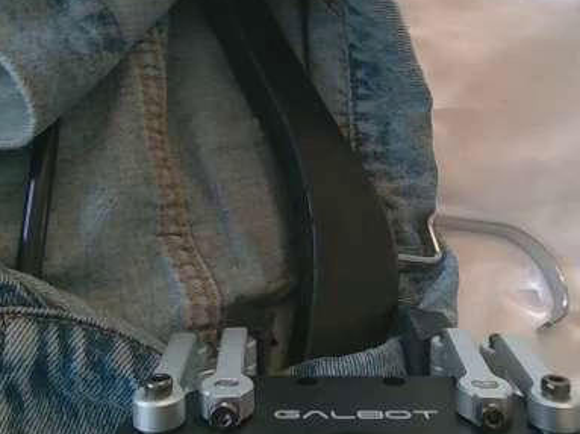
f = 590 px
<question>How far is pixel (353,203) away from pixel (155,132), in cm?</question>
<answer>~7.8 centimetres</answer>
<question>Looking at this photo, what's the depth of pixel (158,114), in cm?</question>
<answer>Maybe 21.5 centimetres.</answer>
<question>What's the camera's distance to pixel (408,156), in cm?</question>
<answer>Maybe 24.6 centimetres.</answer>
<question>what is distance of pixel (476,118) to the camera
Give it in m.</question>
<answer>0.298 metres from the camera.</answer>
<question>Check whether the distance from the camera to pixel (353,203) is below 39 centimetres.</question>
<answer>Yes</answer>
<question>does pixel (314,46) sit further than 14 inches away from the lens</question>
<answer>No</answer>
